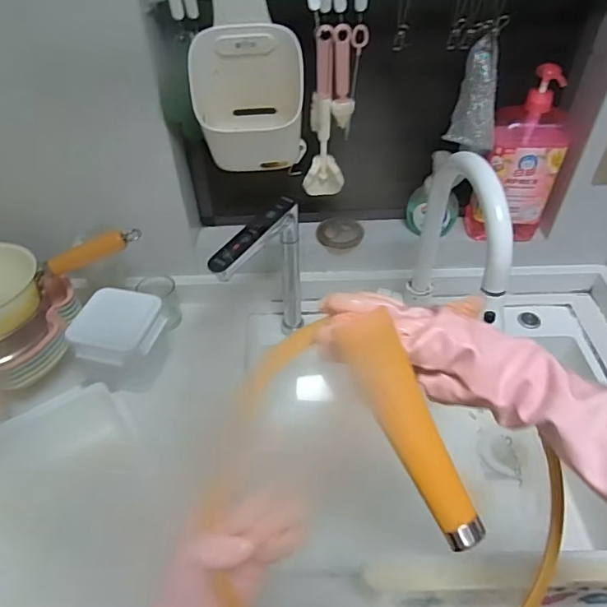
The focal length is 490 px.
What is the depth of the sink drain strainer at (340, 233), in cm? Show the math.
Opposite edges: (315, 234), (364, 234)
Physical size parallel to the image plane ≈ 8.8 cm
Apparent size = 364 − 315 = 49 px
Distance from the camera = focal length × physical size / apparent size = 490 × 8.8 / 49 = 88.0 cm
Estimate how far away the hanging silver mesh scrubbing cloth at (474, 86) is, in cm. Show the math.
Opposite edges: (496, 34), (460, 149)
Physical size parallel to the image plane ≈ 17.5 cm
Apparent size = √((496 − 460)² + (149 − 34)²) = 121 px
Distance from the camera = focal length × physical size / apparent size = 490 × 17.5 / 121 = 70.9 cm
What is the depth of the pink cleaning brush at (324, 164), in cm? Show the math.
Opposite edges: (323, 24), (322, 195)
Physical size parallel to the image plane ≈ 26.1 cm
Apparent size = √((323 − 322)² + (195 − 24)²) = 171 px
Distance from the camera = focal length × physical size / apparent size = 490 × 26.1 / 171 = 74.8 cm
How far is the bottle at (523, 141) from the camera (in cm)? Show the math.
Opposite edges: (541, 64), (481, 239)
Physical size parallel to the image plane ≈ 29.8 cm
Apparent size = √((541 − 481)² + (239 − 64)²) = 185 px
Distance from the camera = focal length × physical size / apparent size = 490 × 29.8 / 185 = 78.9 cm
